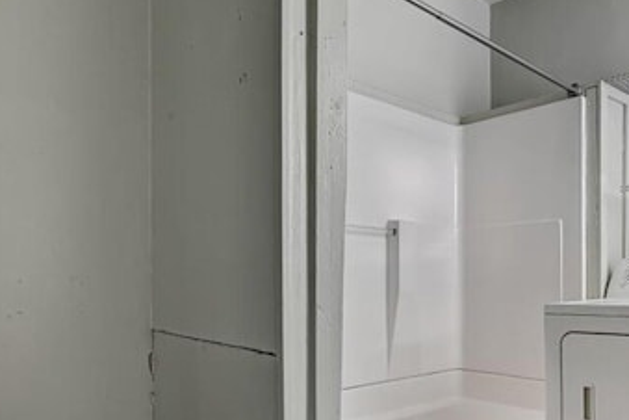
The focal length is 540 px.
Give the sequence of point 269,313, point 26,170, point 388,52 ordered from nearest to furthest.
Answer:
point 269,313
point 26,170
point 388,52

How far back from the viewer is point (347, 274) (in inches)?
93.6

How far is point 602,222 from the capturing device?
7.23 ft

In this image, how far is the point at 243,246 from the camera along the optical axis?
53.8 inches

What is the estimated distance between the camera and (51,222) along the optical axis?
69.0 inches

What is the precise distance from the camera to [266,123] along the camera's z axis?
1.30m

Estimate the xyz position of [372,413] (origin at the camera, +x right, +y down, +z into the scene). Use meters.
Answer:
(0.26, 0.92, 2.35)

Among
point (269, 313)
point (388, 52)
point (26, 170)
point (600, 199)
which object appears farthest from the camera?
point (388, 52)

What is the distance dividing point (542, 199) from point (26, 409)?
6.93ft

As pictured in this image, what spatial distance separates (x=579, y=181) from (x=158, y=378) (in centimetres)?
185

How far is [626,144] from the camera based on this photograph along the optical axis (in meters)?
2.38

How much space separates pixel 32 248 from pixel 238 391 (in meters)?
0.77

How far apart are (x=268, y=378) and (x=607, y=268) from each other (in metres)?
1.71

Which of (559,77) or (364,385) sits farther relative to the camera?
(559,77)

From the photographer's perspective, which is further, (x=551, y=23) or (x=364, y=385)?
(x=551, y=23)

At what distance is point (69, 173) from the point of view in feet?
5.89

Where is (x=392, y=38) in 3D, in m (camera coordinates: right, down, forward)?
(0.41, -0.84, 2.77)

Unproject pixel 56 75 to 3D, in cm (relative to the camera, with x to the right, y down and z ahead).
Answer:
(-73, -38, 181)

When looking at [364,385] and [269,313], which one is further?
[364,385]

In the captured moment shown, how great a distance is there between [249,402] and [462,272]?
175 centimetres

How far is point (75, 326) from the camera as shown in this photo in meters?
1.74

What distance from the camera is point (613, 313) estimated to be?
1.60 m

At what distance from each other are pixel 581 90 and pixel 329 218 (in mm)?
1745
